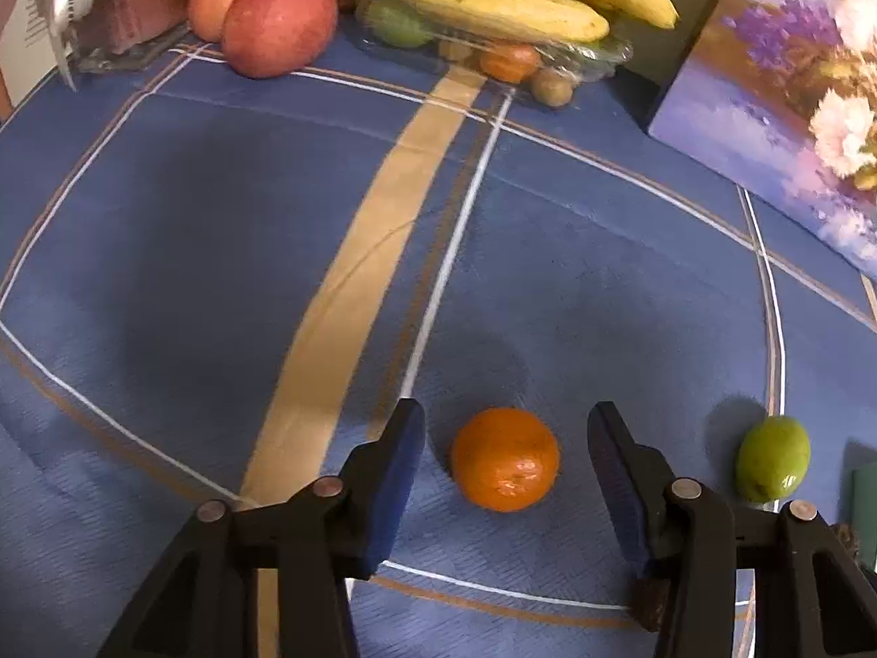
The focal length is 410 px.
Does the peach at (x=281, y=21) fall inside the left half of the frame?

Yes

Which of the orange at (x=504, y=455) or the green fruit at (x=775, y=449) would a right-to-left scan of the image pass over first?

The green fruit

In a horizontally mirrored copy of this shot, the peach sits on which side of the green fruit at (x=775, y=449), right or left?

Right

